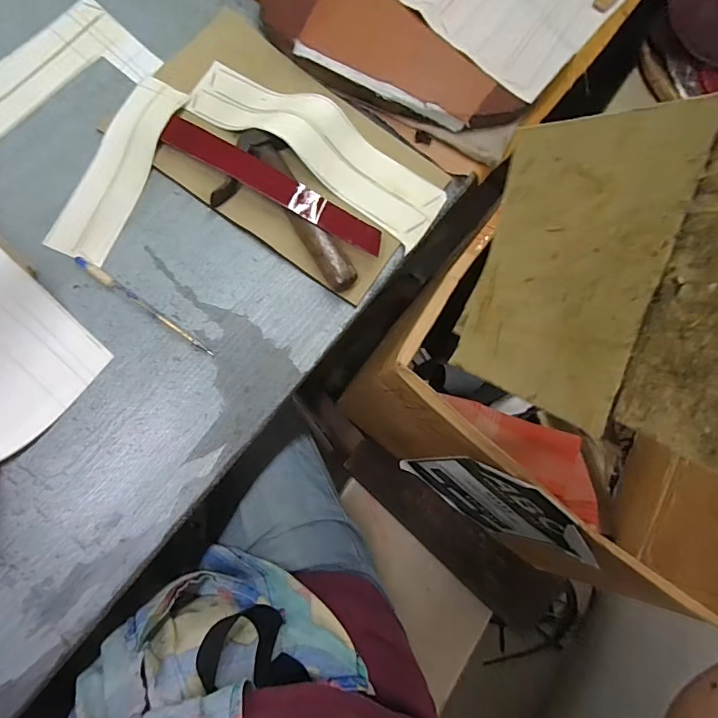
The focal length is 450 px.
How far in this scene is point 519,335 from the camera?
313 millimetres

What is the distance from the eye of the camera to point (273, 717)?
24.0 cm

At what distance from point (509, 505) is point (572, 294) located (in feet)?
0.807

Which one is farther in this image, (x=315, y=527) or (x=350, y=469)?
(x=350, y=469)

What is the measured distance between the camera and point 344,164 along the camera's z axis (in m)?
0.427

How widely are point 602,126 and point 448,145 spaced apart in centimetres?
22.2

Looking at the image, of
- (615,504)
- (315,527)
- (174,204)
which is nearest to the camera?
(174,204)

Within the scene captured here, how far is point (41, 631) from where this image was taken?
30.2 cm

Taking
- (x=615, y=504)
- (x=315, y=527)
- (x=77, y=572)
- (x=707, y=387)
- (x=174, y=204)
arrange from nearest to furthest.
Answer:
1. (x=707, y=387)
2. (x=77, y=572)
3. (x=174, y=204)
4. (x=315, y=527)
5. (x=615, y=504)

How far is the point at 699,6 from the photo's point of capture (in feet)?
2.676

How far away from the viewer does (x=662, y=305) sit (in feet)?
0.816

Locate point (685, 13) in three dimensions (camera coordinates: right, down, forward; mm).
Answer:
(539, -583, 820)

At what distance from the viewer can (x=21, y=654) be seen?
0.296 m

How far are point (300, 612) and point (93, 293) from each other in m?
0.323

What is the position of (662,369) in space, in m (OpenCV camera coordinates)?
(0.148, 0.005, 0.248)

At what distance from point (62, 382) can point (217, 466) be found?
0.144m

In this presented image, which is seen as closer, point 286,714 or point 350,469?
point 286,714

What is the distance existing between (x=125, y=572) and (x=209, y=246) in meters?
0.278

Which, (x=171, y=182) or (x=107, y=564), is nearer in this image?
(x=107, y=564)

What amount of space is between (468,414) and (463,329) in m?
0.203

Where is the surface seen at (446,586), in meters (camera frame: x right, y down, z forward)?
(0.103, 0.285, 0.593)

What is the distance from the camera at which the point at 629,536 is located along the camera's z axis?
539mm

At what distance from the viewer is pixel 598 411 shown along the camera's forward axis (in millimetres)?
266
